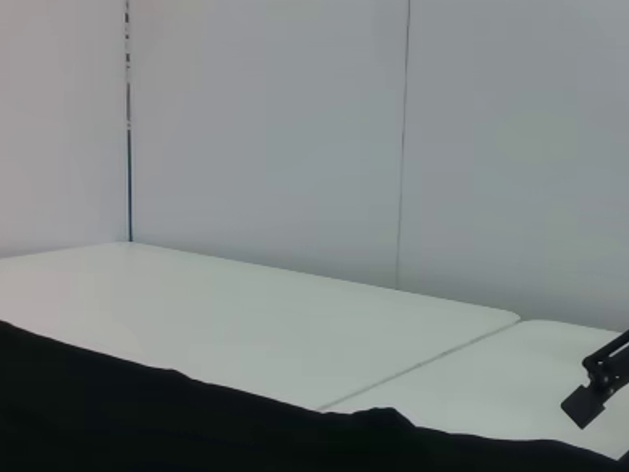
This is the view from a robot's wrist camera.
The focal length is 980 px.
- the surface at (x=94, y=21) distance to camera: 1170 mm
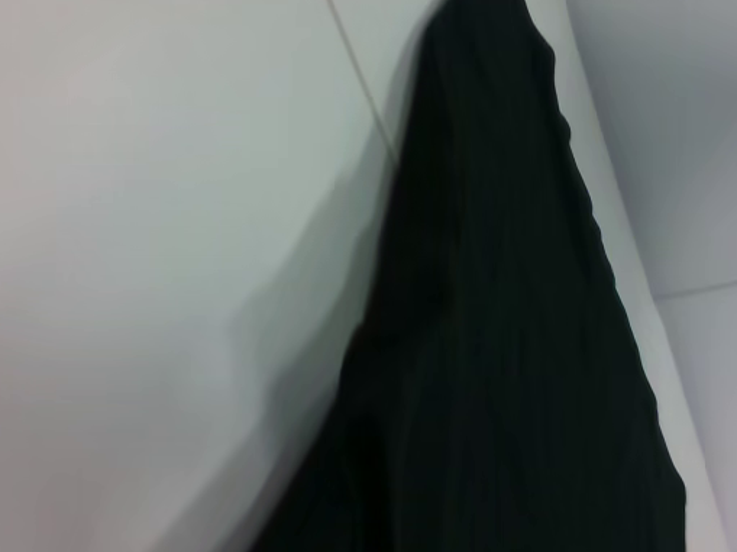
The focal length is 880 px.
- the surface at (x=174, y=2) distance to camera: 206 mm
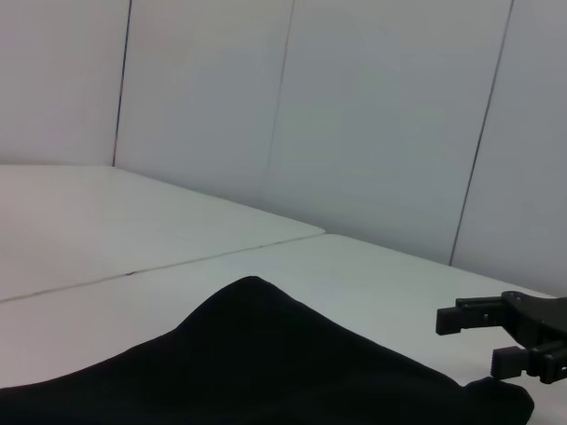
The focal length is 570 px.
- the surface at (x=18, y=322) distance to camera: 445 mm
